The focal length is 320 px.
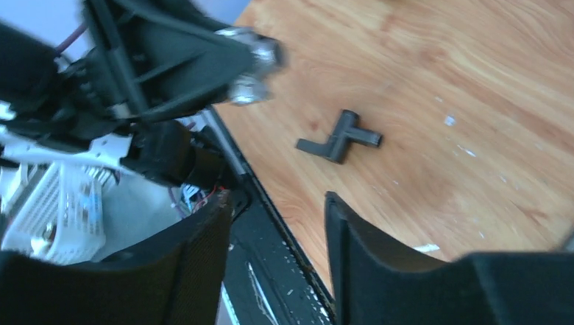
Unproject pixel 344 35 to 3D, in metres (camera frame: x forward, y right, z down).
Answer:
(0.452, 0.084, -0.184)

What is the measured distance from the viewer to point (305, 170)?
42.6 centimetres

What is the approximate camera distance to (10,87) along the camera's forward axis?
222mm

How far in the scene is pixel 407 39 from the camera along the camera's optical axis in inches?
15.24

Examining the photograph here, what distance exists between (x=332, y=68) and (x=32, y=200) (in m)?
0.823

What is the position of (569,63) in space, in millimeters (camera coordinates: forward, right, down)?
(278, 255, -89)

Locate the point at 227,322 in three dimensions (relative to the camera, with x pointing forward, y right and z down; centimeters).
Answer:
(43.2, -8.0, 21.7)

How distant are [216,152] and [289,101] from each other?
14.9 cm

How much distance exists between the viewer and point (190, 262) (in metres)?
0.083

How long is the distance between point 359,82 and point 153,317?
39.5cm

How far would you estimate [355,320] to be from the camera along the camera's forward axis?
7.2 centimetres

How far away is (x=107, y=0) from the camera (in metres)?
0.194

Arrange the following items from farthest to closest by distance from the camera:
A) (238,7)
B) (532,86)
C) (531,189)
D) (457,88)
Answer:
(238,7) → (457,88) → (532,86) → (531,189)

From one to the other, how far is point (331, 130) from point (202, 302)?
347 mm

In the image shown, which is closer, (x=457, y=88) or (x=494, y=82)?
(x=494, y=82)

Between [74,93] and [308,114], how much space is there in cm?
28.5

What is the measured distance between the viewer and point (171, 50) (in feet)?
0.645

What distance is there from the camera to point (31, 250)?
0.850 m

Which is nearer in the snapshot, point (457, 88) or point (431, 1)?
point (457, 88)

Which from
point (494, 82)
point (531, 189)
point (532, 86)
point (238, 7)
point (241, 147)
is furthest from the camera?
point (238, 7)

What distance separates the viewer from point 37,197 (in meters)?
0.803

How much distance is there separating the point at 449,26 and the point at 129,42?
33.8 centimetres

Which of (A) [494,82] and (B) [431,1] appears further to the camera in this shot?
(B) [431,1]
